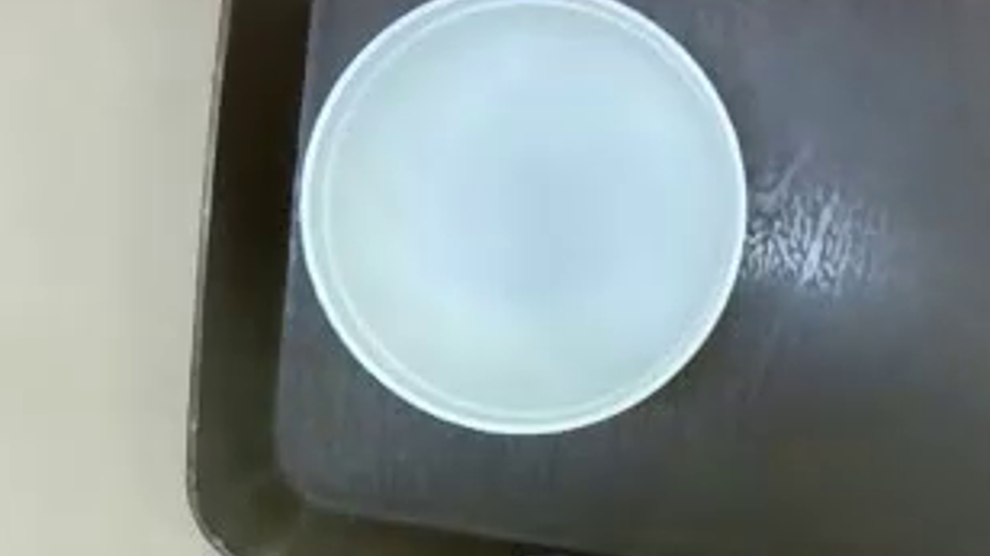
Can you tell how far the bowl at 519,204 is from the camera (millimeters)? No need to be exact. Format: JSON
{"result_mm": 333}
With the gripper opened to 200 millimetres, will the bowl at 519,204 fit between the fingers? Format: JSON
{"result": true}
